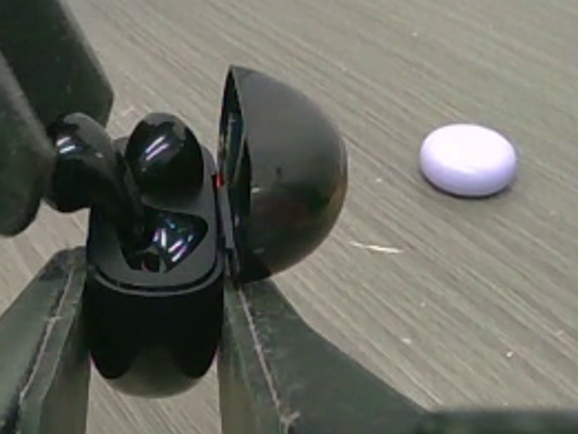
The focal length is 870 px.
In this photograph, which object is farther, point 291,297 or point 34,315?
point 291,297

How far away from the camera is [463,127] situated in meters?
0.484

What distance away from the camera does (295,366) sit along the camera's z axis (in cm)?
9.6

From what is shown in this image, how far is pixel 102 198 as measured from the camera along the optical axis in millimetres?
123

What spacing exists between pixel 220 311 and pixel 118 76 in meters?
0.459

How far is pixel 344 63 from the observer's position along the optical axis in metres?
0.581

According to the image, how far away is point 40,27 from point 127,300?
62 mm

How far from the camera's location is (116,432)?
0.344 meters

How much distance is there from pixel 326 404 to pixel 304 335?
0.022 m

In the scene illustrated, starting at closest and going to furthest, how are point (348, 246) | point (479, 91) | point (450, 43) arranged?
point (348, 246) → point (479, 91) → point (450, 43)

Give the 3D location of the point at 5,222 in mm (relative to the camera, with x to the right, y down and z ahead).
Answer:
(-38, 1, 112)

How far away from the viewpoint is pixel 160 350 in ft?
0.401

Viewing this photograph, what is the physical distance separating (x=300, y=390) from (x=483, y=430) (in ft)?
0.173

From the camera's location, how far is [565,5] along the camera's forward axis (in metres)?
0.651

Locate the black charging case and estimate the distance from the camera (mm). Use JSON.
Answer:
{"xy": [280, 180], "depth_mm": 119}

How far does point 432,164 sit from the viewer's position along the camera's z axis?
18.40 inches

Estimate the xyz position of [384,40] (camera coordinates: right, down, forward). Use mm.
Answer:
(64, -121, 604)

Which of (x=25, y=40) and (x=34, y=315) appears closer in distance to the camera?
(x=34, y=315)
